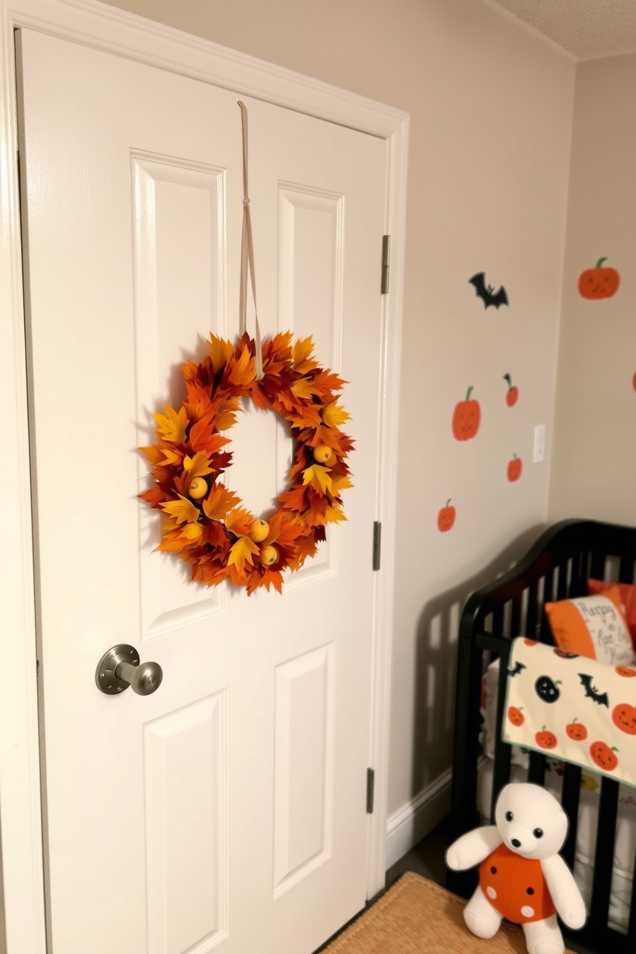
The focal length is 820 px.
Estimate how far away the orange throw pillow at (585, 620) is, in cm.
233.4
